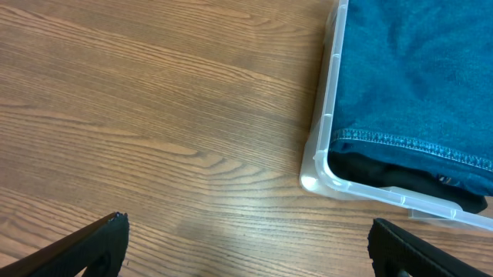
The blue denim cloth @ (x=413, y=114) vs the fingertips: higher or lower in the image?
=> Higher
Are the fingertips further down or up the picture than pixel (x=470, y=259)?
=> Up
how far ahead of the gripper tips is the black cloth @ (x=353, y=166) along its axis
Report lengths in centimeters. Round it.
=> 19 centimeters
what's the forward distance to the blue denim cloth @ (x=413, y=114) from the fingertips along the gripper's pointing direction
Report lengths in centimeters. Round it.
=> 20 centimeters
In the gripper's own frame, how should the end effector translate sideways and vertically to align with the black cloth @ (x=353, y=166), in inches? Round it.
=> Right by 5 inches, then down by 4 inches
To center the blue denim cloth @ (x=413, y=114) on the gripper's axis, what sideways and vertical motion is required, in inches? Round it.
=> Right by 8 inches, then down by 1 inch
